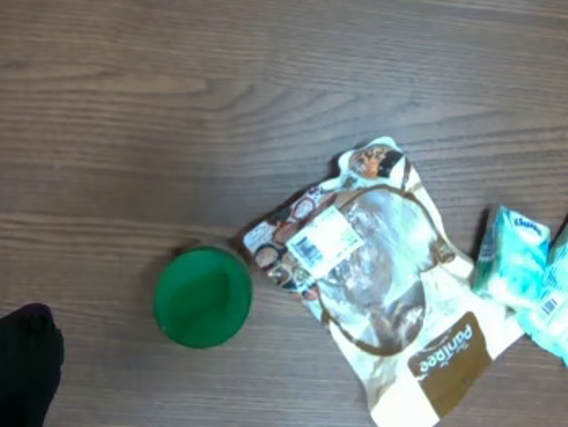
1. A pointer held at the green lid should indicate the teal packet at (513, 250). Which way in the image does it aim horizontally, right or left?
Right
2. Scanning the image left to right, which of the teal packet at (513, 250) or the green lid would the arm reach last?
The teal packet
